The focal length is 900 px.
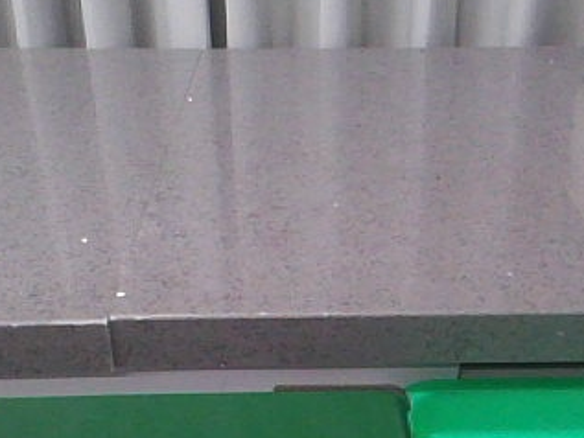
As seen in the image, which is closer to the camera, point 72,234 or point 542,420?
point 542,420

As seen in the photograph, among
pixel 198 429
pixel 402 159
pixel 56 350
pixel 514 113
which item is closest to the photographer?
pixel 198 429

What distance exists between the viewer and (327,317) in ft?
1.88

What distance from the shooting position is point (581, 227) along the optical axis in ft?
2.23

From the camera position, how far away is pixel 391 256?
64.0 centimetres

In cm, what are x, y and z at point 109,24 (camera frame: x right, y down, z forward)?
(-22.5, -24.0, 114.6)

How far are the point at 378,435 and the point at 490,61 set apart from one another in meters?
0.70

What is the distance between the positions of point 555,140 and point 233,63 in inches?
16.36

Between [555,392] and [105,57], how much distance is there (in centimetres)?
73.0

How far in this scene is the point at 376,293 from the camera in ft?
1.95

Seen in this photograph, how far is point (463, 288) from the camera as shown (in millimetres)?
600

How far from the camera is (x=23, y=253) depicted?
652 mm

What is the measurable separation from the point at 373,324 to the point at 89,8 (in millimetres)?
710

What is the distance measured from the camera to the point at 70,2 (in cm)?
115.7

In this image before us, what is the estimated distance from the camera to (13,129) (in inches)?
34.95

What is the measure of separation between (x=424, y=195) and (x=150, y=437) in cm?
32.9

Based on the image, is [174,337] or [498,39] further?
[498,39]

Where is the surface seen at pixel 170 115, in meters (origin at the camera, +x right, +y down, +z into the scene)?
(-0.122, -0.105, 0.926)

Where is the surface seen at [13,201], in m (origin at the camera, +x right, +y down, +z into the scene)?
(-0.221, -0.013, 0.735)

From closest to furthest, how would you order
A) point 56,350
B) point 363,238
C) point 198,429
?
point 198,429 → point 56,350 → point 363,238

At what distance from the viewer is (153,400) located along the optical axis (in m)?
0.53

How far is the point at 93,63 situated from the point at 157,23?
11.0 centimetres
